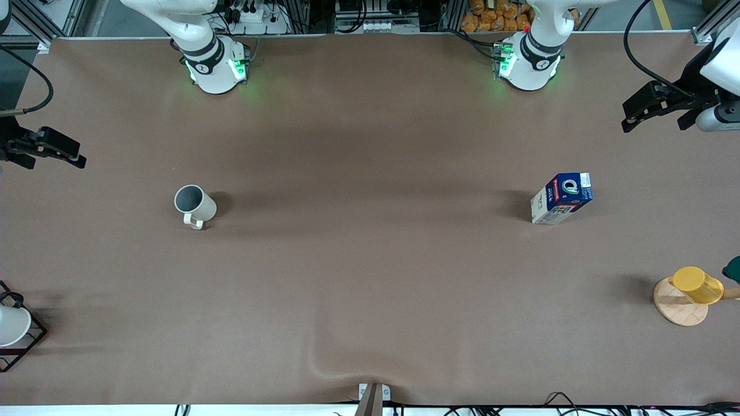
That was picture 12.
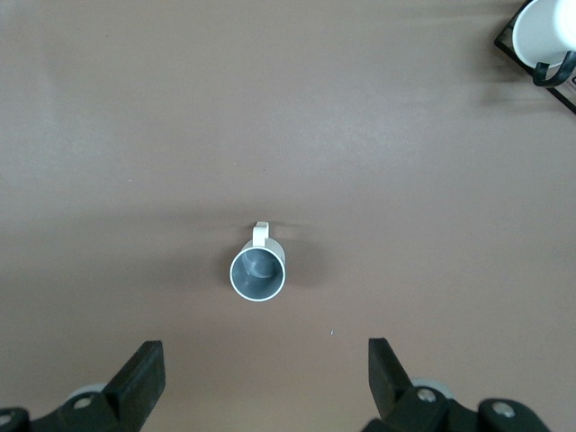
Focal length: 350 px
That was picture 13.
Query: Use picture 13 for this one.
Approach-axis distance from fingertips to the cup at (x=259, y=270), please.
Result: 42.9 cm.
